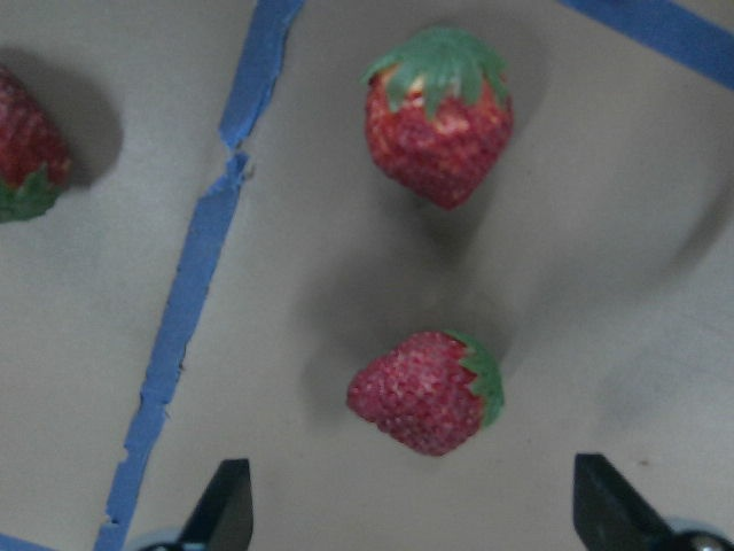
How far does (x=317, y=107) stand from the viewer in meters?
0.125

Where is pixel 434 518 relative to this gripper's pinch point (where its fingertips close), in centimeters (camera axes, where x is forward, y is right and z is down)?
(2.1, 1.0, 2.4)

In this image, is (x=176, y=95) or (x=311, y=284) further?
(x=311, y=284)

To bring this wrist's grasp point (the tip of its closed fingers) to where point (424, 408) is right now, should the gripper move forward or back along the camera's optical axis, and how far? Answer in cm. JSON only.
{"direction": "back", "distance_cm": 3.3}

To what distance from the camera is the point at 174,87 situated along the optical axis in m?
0.124

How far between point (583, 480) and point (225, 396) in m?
0.104

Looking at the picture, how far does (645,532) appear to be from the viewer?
0.110 m

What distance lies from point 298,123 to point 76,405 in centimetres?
11.3

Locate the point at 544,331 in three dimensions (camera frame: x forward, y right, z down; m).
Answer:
(0.149, 0.049, 0.015)

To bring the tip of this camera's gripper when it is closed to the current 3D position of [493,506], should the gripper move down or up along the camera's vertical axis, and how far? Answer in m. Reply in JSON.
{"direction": "down", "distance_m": 0.019}

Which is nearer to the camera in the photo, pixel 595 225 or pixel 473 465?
pixel 595 225

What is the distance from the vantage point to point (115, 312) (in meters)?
0.150

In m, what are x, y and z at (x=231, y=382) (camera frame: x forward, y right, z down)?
(0.159, -0.041, 0.031)

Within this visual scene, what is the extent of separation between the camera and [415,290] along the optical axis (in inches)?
5.70

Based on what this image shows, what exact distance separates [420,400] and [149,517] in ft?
0.389

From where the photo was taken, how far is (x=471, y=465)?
17.1 cm

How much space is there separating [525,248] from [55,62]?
0.399ft

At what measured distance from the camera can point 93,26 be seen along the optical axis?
11.8 centimetres

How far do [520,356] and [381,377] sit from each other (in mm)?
45

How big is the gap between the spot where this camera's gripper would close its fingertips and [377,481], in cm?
1.9

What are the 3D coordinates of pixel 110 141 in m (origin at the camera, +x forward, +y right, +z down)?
(0.129, -0.063, -0.033)

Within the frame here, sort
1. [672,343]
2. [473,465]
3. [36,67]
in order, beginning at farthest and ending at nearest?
[473,465]
[672,343]
[36,67]

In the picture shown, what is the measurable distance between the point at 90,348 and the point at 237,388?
44 millimetres

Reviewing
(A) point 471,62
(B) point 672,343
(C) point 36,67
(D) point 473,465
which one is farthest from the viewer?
(D) point 473,465

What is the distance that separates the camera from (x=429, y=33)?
10.5 cm

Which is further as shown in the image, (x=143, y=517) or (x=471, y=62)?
(x=143, y=517)

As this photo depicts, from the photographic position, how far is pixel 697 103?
12.2 cm
